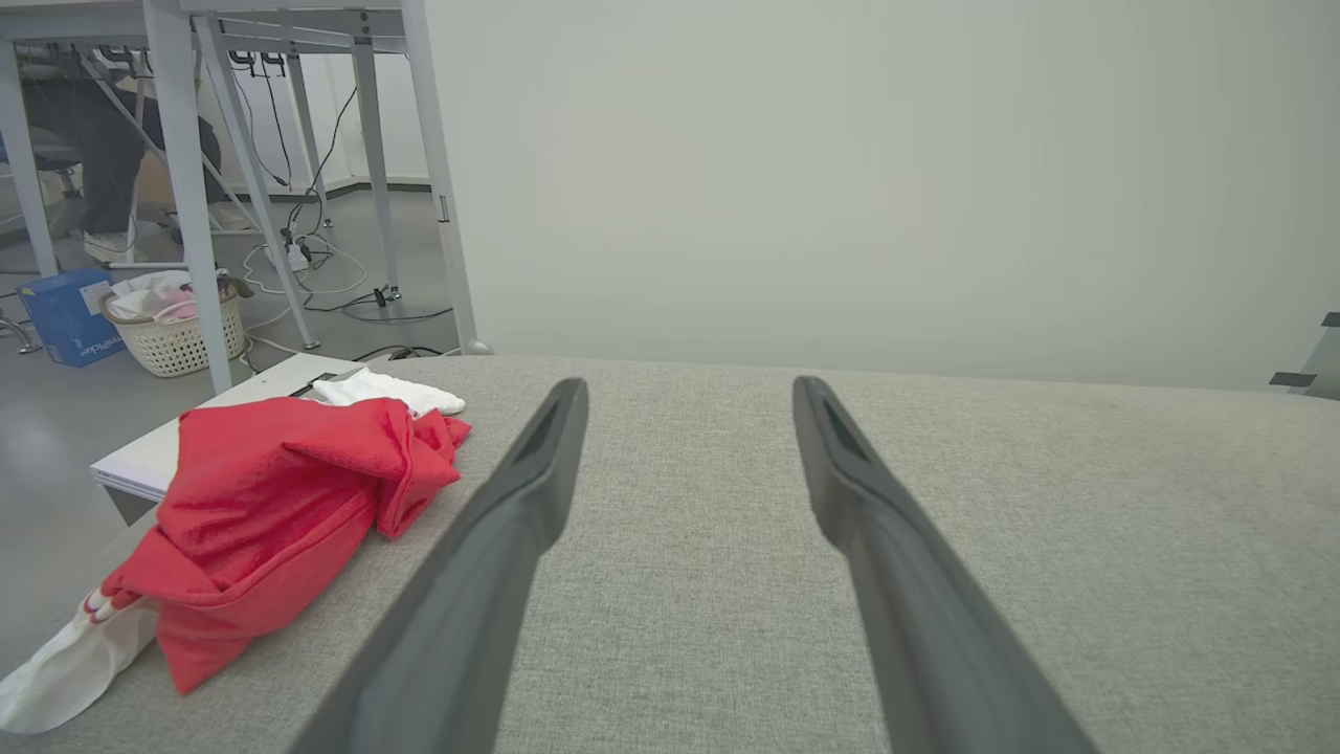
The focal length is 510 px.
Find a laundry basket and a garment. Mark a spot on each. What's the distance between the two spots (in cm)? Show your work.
Laundry basket: at (172, 333), depth: about 107.7 cm
Garment: at (272, 503), depth: about 24.1 cm
Gap across the image: about 90.7 cm
Depth gap = 107.7 - 24.1 = 83.6 cm
Straight-line distance = sqrt(gap across the image^2 + depth gap^2) = sqrt(90.7^2 + 83.6^2) = 123.4 cm
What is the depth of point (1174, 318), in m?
0.634
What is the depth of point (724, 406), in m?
0.402
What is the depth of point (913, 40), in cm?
51.9
